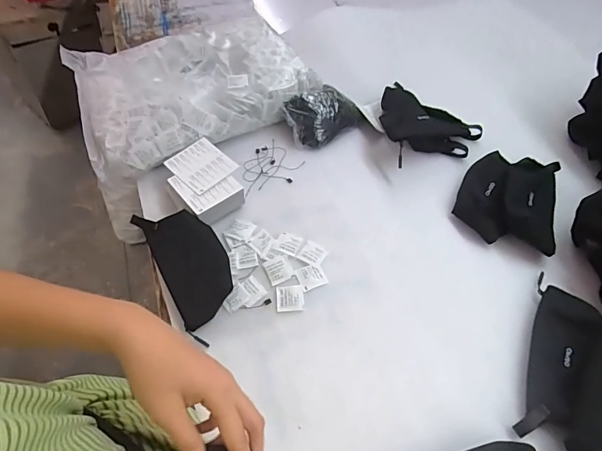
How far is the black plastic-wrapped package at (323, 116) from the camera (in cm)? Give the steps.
Edges: (294, 139), (354, 103)
Physical size ~ 13.9 cm
Size in the image = sqrt((354 - 294)**2 + (139 - 103)**2) = 70 px
Focal length ~ 400 px
Depth = focal length * physical size / size in the image = 400 * 13.9 / 70 = 79.4 cm
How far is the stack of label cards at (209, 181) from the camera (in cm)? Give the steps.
Edges: (184, 148), (226, 215)
Physical size ~ 13.8 cm
Size in the image = sqrt((226 - 184)**2 + (215 - 148)**2) = 79 px
Depth = focal length * physical size / size in the image = 400 * 13.8 / 79 = 69.9 cm
